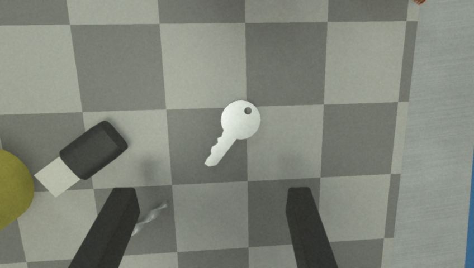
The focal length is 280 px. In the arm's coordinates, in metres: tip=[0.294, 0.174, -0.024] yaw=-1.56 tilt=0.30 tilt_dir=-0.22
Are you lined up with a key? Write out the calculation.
Key: at (234, 128)
Going straight down, the gripper lands at: (212, 175)
Offset right in the picture: about 0.012 m
Offset up in the picture: about 0.027 m
Picture right, in the arm's axes = (cos(yaw), sin(yaw)) = (cos(-1.56), sin(-1.56)) = (0.011, -1.000)
Picture up, in the arm's axes = (-sin(yaw), cos(yaw)) = (1.000, 0.011)
Move = offset right * picture right + offset up * picture up = 0.012 * (0.011, -1.000) + 0.027 * (1.000, 0.011) = (0.027, -0.012) m
New position = tip + move = (0.294, 0.174) + (0.027, -0.012) = (0.321, 0.162) m
Distance to move = sqrt(0.027^2 + (-0.012)^2) = 0.030 m
Lined up (within 0.02 m)? 0.030 >= 0.02, so no
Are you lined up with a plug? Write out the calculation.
Plug: at (83, 158)
Going straight down, the gripper lands at: (212, 175)
Offset right in the picture: about -0.063 m
Offset up in the picture: about 0.015 m
Picture right, in the arm's axes = (cos(yaw), sin(yaw)) = (cos(-1.56), sin(-1.56)) = (0.011, -1.000)
Picture up, in the arm's axes = (-sin(yaw), cos(yaw)) = (1.000, 0.011)
Move = offset right * picture right + offset up * picture up = -0.063 * (0.011, -1.000) + 0.015 * (1.000, 0.011) = (0.014, 0.063) m
New position = tip + move = (0.294, 0.174) + (0.014, 0.063) = (0.308, 0.237) m
Distance to move = sqrt(0.014^2 + 0.063^2) = 0.065 m
Lined up (within 0.02 m)? 0.065 >= 0.02, so no
